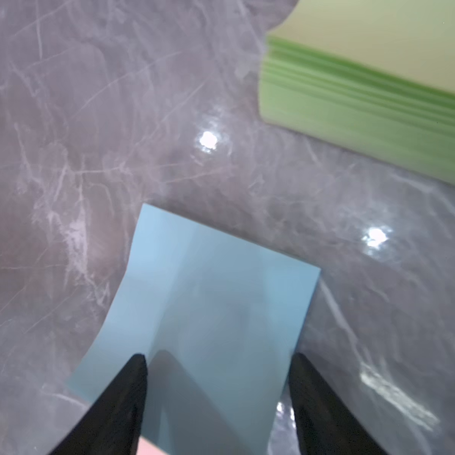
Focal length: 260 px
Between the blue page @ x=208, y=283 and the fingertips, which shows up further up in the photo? the blue page @ x=208, y=283
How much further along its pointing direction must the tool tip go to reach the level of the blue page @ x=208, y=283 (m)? 0.022 meters
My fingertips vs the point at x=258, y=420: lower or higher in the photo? higher
